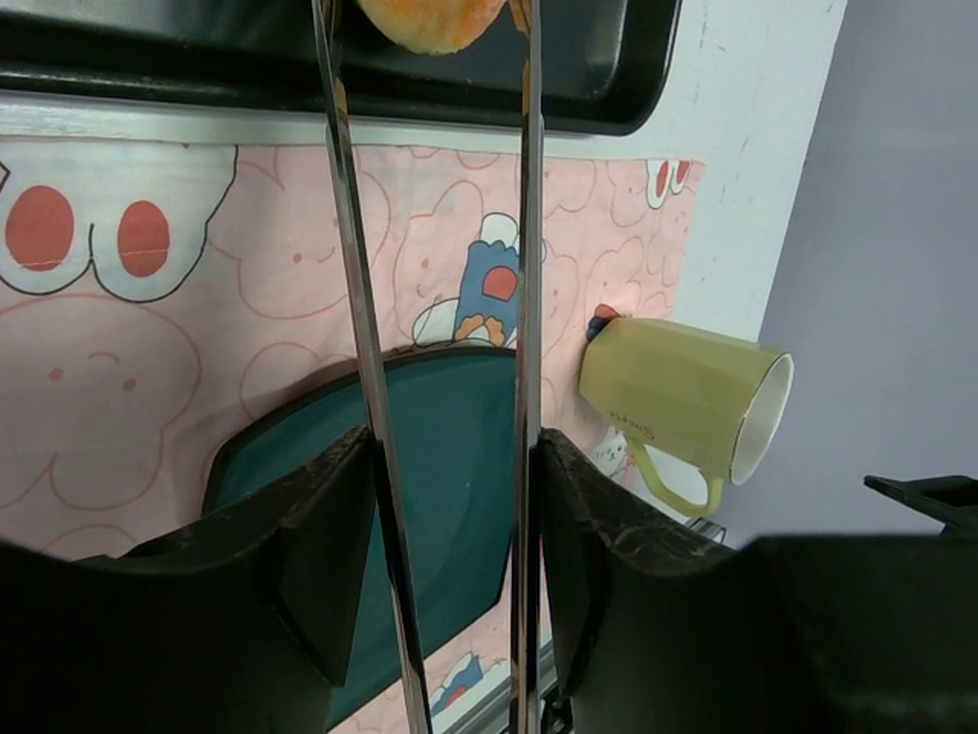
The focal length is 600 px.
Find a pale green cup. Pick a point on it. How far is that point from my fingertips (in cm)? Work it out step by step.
Where the fingertips would meet: at (455, 440), depth ≈ 14.9 cm
Pale green cup: at (694, 393), depth ≈ 33.7 cm
Forward = object depth − fingertip depth = 33.7 − 14.9 = 18.8 cm
Right of the fingertips ≈ 12.7 cm
Down from the fingertips ≈ -0.5 cm
Straight-line distance = √(forward² + right² + down²) = √(18.8² + 12.7² + (-0.5)²) = 22.7 cm
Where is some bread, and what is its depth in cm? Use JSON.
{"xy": [425, 26], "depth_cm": 19.2}
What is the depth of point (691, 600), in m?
0.05
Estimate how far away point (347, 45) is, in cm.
20.4
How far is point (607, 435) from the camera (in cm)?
45.6
